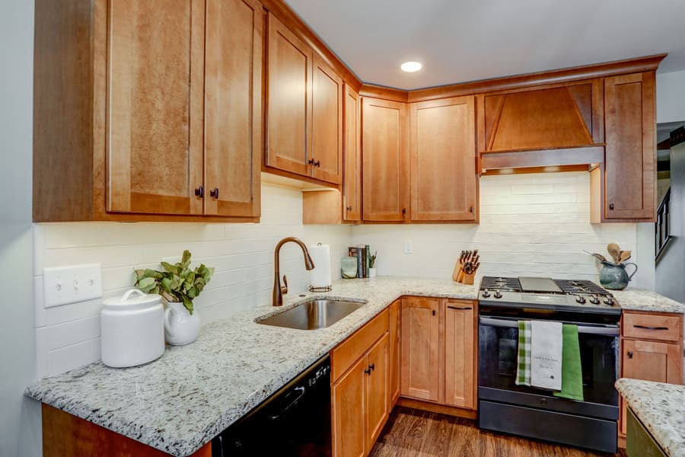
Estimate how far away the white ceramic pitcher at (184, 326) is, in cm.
134.0
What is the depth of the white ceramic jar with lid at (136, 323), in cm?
114.2
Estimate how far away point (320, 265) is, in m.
2.371
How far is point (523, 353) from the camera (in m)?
2.156
